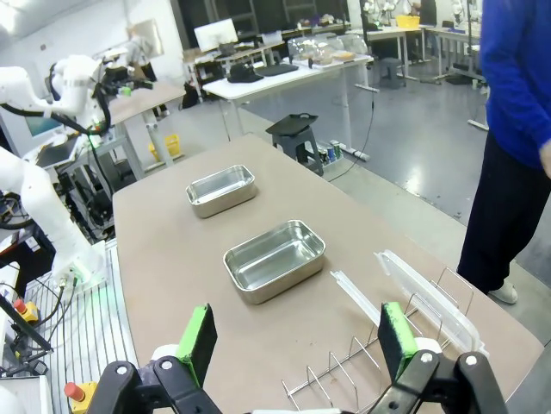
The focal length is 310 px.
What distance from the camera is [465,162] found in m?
2.289

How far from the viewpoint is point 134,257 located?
75.8 cm

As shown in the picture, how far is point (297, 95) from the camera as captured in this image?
14.093ft

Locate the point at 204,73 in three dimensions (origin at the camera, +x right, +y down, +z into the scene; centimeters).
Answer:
(-102.4, -203.0, 409.8)

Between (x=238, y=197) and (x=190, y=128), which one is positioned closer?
(x=238, y=197)

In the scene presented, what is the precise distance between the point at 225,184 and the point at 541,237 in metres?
1.971

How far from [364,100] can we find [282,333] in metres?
3.740

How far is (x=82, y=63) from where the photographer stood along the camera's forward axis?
727 millimetres

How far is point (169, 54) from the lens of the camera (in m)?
4.650

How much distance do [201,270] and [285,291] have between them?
0.667ft

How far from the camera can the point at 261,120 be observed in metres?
3.732

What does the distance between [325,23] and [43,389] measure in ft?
19.635

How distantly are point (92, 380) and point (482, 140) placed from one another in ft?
10.946

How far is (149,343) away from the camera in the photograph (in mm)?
539

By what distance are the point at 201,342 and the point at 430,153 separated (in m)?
2.821

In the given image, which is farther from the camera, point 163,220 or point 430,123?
point 430,123

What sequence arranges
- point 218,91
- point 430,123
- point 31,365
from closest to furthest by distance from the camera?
point 31,365
point 218,91
point 430,123

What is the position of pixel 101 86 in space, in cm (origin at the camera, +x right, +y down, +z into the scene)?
(-53.1, -39.1, 79.2)

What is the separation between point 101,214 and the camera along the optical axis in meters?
2.232

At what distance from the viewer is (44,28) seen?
11.235 feet

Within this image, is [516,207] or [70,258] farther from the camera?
[70,258]

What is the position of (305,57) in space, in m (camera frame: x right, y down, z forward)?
(0.211, -1.139, 2.055)

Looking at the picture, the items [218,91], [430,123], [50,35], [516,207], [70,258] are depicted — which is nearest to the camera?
[516,207]
